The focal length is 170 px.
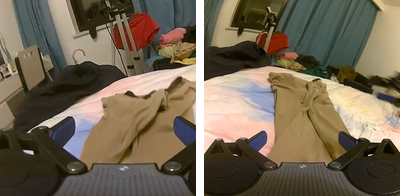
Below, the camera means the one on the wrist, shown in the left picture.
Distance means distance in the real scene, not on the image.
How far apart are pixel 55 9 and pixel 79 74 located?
5.059ft

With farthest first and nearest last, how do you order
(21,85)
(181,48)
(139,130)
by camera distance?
(21,85) > (181,48) > (139,130)

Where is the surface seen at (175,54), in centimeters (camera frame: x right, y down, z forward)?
(57.7, -32.1, 112.3)

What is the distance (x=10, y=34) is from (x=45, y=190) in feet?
7.442

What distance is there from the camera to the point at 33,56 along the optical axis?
4.927 ft

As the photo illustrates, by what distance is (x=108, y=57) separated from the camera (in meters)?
1.821

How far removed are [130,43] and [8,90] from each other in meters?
1.126

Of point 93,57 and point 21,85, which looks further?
point 93,57

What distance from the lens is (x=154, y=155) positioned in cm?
31.5

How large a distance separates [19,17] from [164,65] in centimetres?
190.0

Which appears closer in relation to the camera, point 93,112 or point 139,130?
point 139,130

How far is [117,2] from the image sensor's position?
3.702 ft

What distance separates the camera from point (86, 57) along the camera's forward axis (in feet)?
6.338

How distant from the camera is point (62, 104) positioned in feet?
2.162

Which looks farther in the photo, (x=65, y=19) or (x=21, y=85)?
(x=65, y=19)

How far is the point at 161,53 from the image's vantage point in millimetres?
1298

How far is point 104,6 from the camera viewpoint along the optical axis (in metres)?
1.002

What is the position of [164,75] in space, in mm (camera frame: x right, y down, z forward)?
(259, -87, 612)

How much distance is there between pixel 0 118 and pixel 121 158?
119.8cm

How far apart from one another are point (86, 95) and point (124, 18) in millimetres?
823

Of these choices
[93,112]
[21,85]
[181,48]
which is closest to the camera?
[93,112]

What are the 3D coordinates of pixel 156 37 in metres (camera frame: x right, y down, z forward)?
(0.520, -0.545, 1.361)

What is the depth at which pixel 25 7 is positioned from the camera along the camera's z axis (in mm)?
1764
